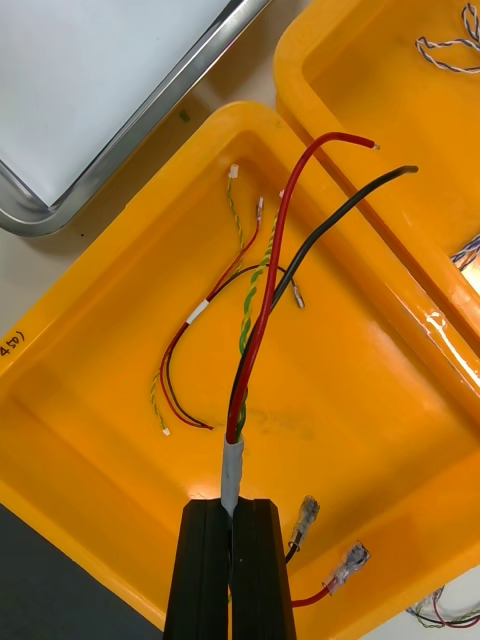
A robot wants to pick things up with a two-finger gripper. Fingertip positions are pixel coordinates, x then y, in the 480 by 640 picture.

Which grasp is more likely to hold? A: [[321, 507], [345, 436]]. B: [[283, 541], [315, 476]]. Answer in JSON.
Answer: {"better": "B", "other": "slips"}

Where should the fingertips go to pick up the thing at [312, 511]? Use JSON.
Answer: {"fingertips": [[277, 505], [320, 513]]}

